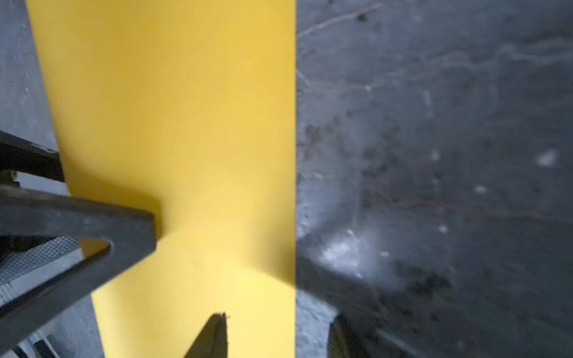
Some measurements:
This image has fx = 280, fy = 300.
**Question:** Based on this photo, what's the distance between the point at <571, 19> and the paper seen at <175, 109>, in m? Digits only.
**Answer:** 0.104

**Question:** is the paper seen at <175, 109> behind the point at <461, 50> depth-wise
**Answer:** Yes.

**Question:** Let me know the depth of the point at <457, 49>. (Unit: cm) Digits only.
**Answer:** 6.2

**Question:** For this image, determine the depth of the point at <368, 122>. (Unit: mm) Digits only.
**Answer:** 76

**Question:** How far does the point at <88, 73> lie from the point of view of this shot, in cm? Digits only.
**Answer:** 9.8

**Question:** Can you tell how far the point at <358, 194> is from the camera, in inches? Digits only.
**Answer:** 3.3

